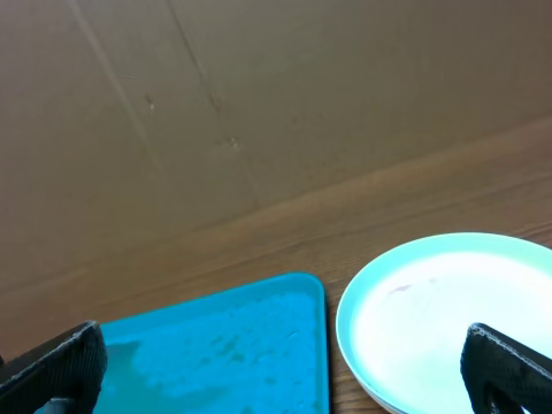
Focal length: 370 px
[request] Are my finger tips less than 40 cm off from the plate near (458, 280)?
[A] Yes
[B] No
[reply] [A]
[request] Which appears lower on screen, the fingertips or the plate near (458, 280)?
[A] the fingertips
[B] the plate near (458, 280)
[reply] [A]
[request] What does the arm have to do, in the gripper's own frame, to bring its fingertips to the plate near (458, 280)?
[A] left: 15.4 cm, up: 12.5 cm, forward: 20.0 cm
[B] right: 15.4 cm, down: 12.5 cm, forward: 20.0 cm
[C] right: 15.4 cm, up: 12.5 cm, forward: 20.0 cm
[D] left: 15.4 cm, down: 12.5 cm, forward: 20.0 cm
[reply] [B]
